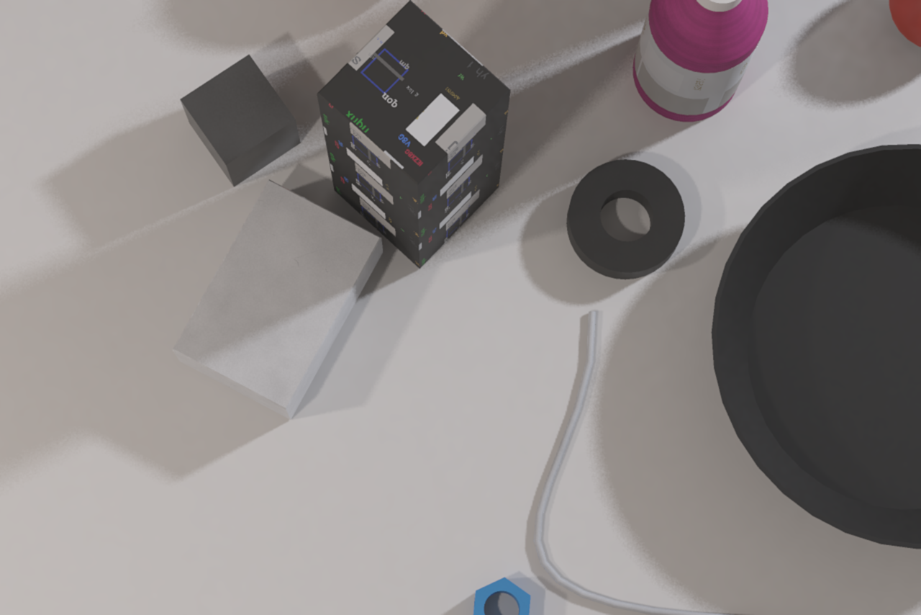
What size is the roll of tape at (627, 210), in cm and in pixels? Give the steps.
True size ≈ 7.3 cm
Endpoints: (611, 277), (640, 161)
Size in the image = √((640 - 611)² + (277 - 161)²) = 120 px
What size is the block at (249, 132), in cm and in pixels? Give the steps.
True size ≈ 6.4 cm
Endpoints: (213, 77), (270, 163)
Size in the image = √((270 - 213)² + (163 - 77)²) = 103 px
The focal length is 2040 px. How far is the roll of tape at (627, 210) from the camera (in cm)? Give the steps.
Distance = focal length × true size / size in the image = 2040 × 7.3 / 120 = 124.1 cm
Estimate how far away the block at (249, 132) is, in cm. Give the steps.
Distance = focal length × true size / size in the image = 2040 × 6.4 / 103 = 126.8 cm
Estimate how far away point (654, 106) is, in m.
1.255
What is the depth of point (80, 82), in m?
1.260
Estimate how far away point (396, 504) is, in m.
1.210
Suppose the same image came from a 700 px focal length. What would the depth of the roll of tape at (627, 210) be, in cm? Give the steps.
Distance = focal length × true size / size in the image = 700 × 7.3 / 120 = 42.6 cm
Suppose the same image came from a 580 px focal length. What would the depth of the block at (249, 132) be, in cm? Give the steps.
Distance = focal length × true size / size in the image = 580 × 6.4 / 103 = 36.0 cm
